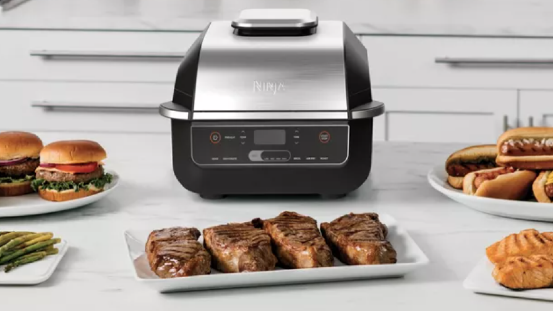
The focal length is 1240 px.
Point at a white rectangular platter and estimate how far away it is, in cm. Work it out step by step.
Position in the image: (277, 275)
Endpoints: (136, 273), (428, 260)
Size in pixels = √((428 − 136)² + (273 − 260)²) = 292 px
Real size ≈ 35.7 cm
Distance from the camera = focal length × real size / size in pixels = 1240 × 35.7 / 292 = 151.6 cm
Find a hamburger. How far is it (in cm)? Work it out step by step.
Position in the image: (70, 170)
Endpoints: (32, 182), (105, 157)
Size in pixels = √((105 − 32)² + (182 − 157)²) = 77 px
Real size ≈ 11.9 cm
Distance from the camera = focal length × real size / size in pixels = 1240 × 11.9 / 77 = 191.6 cm
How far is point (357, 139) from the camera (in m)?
1.880
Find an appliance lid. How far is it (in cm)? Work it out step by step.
Position in the image: (272, 115)
Endpoints: (161, 114), (383, 112)
Size in pixels = √((383 − 161)² + (114 − 112)²) = 222 px
Real size ≈ 33.4 cm
Distance from the camera = focal length × real size / size in pixels = 1240 × 33.4 / 222 = 186.6 cm
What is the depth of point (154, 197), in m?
1.946
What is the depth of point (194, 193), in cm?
197.1
